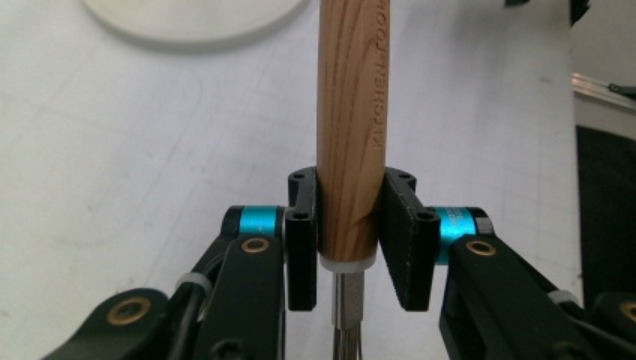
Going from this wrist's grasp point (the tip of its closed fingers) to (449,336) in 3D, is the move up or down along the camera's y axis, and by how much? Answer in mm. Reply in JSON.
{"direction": "down", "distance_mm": 29}

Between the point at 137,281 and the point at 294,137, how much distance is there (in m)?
0.131

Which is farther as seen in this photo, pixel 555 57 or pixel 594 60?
pixel 594 60

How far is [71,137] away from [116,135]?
2.9 cm

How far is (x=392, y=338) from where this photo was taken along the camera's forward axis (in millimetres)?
180

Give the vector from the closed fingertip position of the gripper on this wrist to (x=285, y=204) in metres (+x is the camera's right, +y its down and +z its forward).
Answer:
(-0.030, 0.008, 0.095)

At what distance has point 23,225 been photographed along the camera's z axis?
19.3cm

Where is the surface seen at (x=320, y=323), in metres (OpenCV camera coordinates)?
(0.001, 0.080, 0.181)

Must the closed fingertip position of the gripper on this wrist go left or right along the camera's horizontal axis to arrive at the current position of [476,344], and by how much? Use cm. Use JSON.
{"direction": "right", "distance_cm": 2.4}

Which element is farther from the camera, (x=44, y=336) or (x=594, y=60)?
(x=594, y=60)

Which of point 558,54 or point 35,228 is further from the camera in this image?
point 558,54

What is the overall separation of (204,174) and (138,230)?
0.168 feet

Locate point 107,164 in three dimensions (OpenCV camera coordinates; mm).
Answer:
(-139, -10, 213)

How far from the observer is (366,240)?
0.308 feet

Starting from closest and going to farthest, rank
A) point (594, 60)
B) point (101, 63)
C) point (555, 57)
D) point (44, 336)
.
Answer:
point (44, 336) < point (101, 63) < point (555, 57) < point (594, 60)

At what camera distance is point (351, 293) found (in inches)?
3.75

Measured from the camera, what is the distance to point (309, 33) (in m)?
0.272

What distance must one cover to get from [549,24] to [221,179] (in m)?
0.321

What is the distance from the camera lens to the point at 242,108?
0.777 feet

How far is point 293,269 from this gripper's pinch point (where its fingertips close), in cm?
3.9

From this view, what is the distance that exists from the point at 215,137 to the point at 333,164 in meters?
0.158

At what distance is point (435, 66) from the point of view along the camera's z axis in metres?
0.266

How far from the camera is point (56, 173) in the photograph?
208 millimetres

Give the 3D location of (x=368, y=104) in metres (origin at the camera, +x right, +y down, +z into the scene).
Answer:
(0.013, -0.020, 0.084)

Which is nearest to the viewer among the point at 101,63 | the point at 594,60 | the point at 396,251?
the point at 396,251

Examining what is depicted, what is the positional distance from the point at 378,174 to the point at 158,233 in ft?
0.519

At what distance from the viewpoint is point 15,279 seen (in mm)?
181
